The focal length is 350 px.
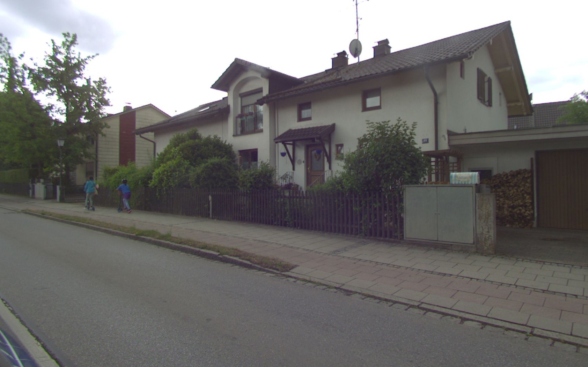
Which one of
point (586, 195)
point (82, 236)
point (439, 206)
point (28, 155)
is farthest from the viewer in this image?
point (28, 155)

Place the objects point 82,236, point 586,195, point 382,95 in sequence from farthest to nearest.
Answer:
point 382,95
point 586,195
point 82,236

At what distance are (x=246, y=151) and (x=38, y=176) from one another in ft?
72.9

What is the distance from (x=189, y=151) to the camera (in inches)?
596

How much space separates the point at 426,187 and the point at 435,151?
306cm

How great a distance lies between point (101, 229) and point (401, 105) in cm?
1028

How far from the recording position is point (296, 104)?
49.5ft

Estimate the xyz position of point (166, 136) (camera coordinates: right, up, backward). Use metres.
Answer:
(-8.37, 3.03, -22.62)

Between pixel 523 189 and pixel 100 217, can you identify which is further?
pixel 100 217

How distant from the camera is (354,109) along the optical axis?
13.2 meters

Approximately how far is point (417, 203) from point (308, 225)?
2.99m

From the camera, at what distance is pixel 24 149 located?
81.4ft

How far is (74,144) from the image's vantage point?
27.1m

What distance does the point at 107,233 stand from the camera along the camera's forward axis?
972 centimetres

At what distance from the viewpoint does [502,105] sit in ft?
55.5

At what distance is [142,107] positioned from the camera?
109ft

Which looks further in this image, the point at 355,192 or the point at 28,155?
the point at 28,155

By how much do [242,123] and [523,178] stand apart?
12138mm

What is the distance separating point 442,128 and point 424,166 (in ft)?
13.5

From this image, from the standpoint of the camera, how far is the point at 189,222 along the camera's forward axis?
36.9ft

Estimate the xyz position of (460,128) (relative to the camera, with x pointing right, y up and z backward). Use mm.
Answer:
(5622, 1816, -11888)

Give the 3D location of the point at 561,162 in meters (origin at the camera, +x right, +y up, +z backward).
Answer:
(7.81, 0.61, -10.37)

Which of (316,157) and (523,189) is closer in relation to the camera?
(523,189)
